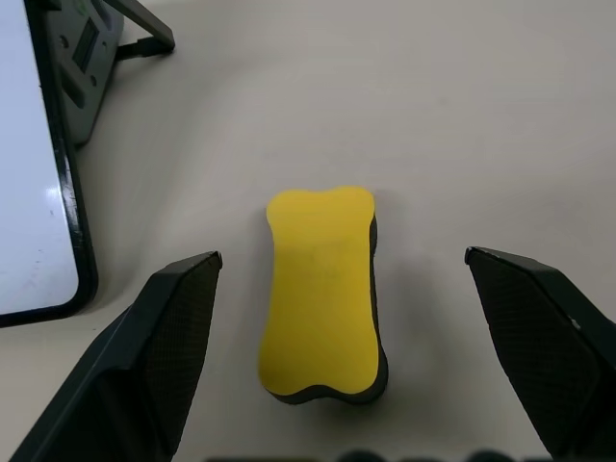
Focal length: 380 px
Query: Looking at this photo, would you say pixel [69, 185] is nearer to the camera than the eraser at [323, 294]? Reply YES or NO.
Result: NO
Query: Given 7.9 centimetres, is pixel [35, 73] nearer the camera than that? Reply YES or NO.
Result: NO
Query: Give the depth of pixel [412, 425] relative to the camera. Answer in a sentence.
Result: The depth of pixel [412, 425] is 10.0 centimetres.
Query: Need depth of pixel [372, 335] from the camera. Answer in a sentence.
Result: Pixel [372, 335] sits 9.8 centimetres from the camera.
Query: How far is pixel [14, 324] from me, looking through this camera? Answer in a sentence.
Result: Pixel [14, 324] is at a depth of 12.9 centimetres.
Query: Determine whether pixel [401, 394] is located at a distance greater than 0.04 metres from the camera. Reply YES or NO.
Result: YES
